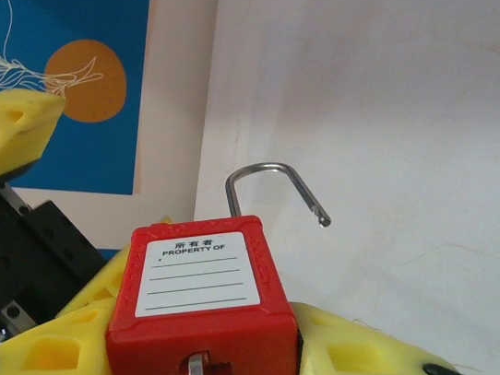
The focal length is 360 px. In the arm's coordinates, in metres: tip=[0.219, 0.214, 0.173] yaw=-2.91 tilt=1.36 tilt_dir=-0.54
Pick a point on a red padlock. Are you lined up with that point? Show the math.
Red padlock: at (201, 293)
Where the gripper would land if it went straight down: right of the image
Error right in the image ≈ 0.015 m (measured in the arm's xy plane; from this camera angle, the point appears left of the landing spot)
Error up in the image ≈ 0.008 m
Image right, in the arm's axes = (cos(yaw), sin(yaw)) = (cos(-2.91), sin(-2.91)) = (-0.973, -0.230)
Image up, in the arm's axes = (-sin(yaw), cos(yaw)) = (0.230, -0.973)
Move = error right * image right + error up * image up = 0.015 * (-0.973, -0.230) + 0.008 * (0.230, -0.973) = (-0.013, -0.011) m
Target = tip + move = (0.219, 0.214) + (-0.013, -0.011) = (0.206, 0.203) m
Distance to move = sqrt((-0.013)^2 + (-0.011)^2) = 0.017 m
Lined up (within 0.02 m)? 0.017 < 0.02, so yes
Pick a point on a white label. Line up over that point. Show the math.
White label: at (201, 273)
Where the gripper would land if it went straight down: right of the image
Error right in the image ≈ 0.010 m (measured in the arm's xy plane; from this camera angle, the point appears left of the landing spot)
Error up in the image ≈ 0.012 m
Image right, in the arm's axes = (cos(yaw), sin(yaw)) = (cos(-2.91), sin(-2.91)) = (-0.973, -0.230)
Image up, in the arm's axes = (-sin(yaw), cos(yaw)) = (0.230, -0.973)
Move = error right * image right + error up * image up = 0.010 * (-0.973, -0.230) + 0.012 * (0.230, -0.973) = (-0.007, -0.014) m
Target = tip + move = (0.219, 0.214) + (-0.007, -0.014) = (0.212, 0.200) m
Distance to move = sqrt((-0.007)^2 + (-0.014)^2) = 0.016 m
Lined up to begin with (within 0.02 m)? 0.016 < 0.02, so yes
